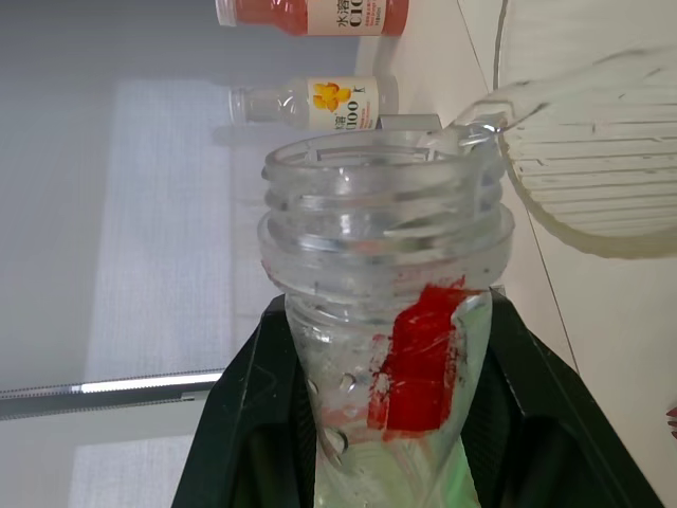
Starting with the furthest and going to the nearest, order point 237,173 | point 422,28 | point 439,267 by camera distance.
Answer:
point 237,173 → point 422,28 → point 439,267

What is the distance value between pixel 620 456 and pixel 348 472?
0.040 meters

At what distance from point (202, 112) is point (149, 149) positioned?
0.121m

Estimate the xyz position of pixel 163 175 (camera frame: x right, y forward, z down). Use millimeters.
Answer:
(-312, 742, -139)

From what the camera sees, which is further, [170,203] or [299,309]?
[170,203]

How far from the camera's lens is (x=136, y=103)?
76.2cm

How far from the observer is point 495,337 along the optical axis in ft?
0.221

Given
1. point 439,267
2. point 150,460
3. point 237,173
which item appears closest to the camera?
point 439,267

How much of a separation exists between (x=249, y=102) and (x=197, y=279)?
34.3 centimetres

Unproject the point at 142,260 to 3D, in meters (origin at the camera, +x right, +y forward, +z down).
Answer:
(-0.329, 0.699, 0.013)

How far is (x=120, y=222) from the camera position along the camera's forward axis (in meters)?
0.711

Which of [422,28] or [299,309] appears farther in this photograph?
[422,28]

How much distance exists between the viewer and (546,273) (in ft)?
0.735

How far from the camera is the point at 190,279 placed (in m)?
0.707

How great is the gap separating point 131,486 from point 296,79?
1.963 feet

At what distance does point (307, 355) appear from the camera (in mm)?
64

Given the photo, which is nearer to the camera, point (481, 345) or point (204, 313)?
point (481, 345)

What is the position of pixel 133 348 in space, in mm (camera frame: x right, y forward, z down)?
(-329, 667, 154)

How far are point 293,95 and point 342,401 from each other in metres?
0.468

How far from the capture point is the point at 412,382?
0.058m

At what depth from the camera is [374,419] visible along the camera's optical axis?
6.1 cm

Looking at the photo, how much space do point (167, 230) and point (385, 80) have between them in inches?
17.89

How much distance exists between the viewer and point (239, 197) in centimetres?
75.2
